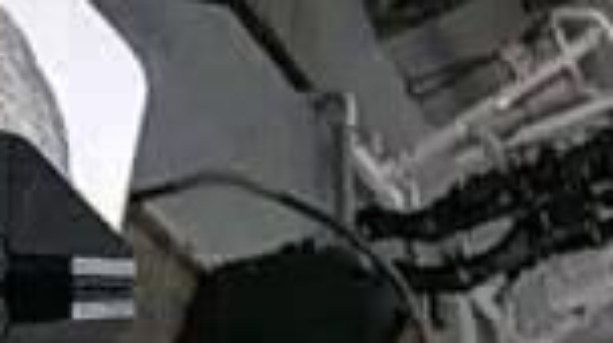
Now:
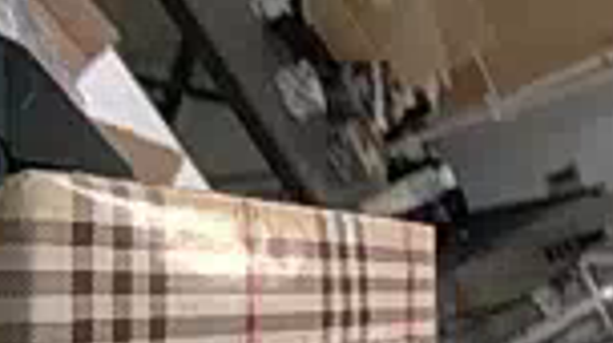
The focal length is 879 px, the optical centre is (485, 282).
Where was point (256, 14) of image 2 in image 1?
out of view
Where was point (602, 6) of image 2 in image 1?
out of view
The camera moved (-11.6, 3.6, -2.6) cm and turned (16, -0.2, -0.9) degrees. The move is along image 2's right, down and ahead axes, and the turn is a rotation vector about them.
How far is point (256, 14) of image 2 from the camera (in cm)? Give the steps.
In image 1: out of view, so can't triangulate
Depth by eye ≈ 155.2 cm
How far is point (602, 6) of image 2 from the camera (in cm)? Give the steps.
In image 1: out of view, so can't triangulate
Depth by eye ≈ 372.6 cm
